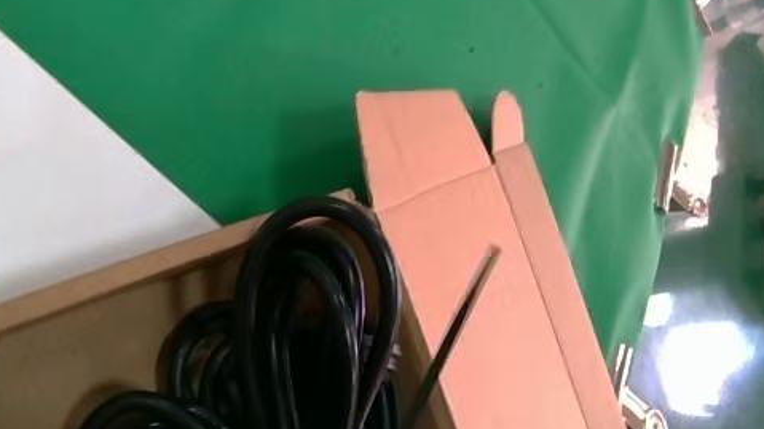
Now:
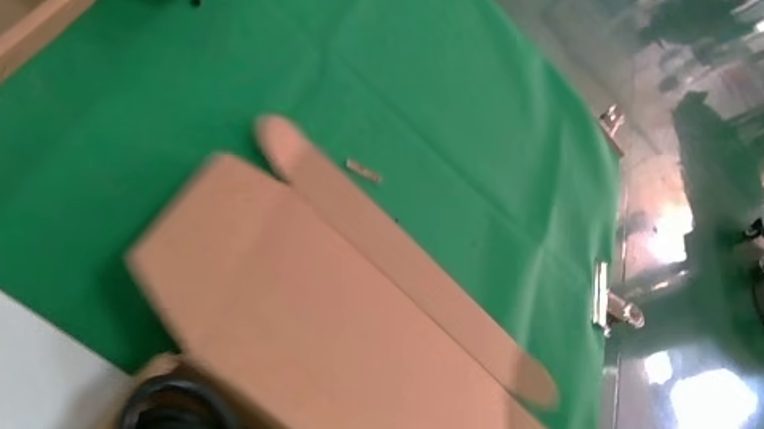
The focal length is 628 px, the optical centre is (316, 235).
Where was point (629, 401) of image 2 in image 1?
hidden
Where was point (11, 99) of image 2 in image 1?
out of view
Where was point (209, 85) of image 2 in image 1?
out of view
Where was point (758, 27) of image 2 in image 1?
out of view
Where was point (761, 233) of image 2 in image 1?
out of view
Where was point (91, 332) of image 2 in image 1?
[64, 61]
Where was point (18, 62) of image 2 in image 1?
out of view
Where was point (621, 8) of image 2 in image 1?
out of view
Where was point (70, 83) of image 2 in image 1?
out of view
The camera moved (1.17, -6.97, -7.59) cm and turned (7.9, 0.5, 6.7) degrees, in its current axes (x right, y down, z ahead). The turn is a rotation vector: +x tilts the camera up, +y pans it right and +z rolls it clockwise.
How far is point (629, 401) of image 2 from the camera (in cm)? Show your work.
In image 1: hidden, so can't triangulate
Depth by eye ≈ 205.0 cm
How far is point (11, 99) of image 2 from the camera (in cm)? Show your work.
In image 1: out of view, so can't triangulate
Depth by eye ≈ 33.3 cm
